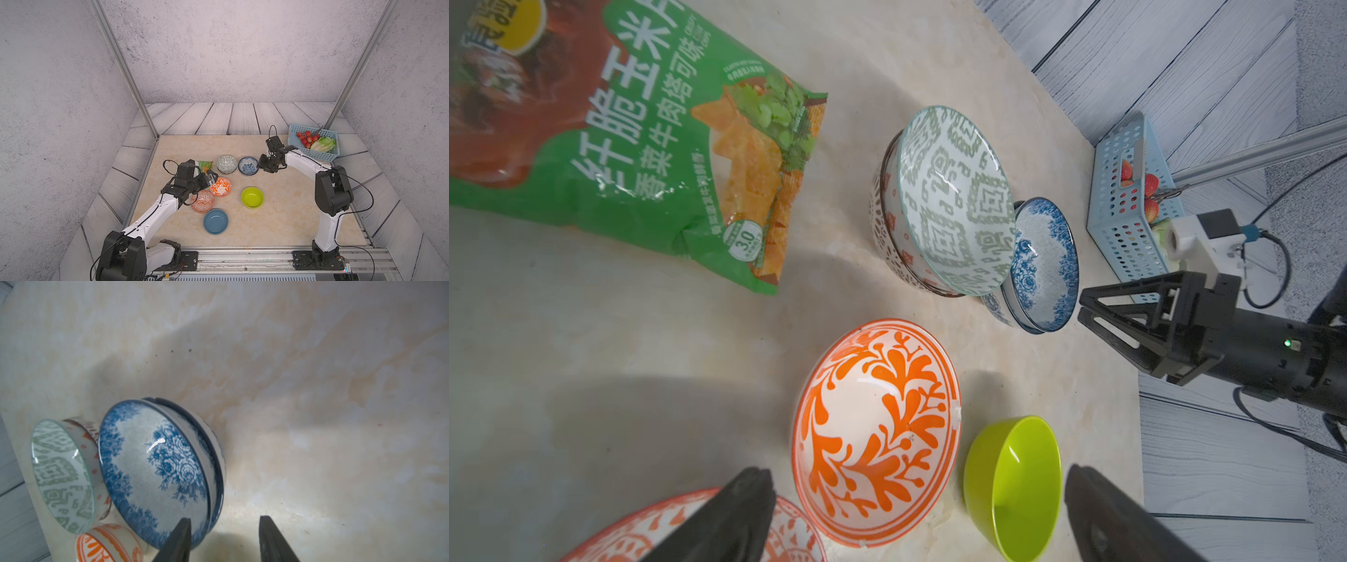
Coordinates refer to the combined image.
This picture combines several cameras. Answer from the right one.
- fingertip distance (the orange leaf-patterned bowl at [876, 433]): 13.2 centimetres.
